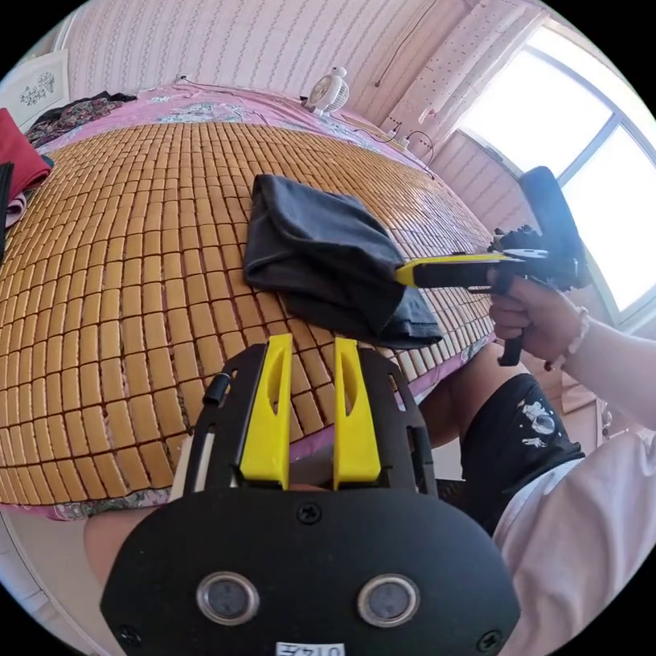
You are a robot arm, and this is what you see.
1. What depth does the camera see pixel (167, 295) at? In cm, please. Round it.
19
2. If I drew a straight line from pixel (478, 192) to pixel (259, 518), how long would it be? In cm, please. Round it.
186
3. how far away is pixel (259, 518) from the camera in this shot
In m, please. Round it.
0.04
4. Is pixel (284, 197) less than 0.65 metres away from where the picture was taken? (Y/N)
Y
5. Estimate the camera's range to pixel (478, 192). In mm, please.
1204
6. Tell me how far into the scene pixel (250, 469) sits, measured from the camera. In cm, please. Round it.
6
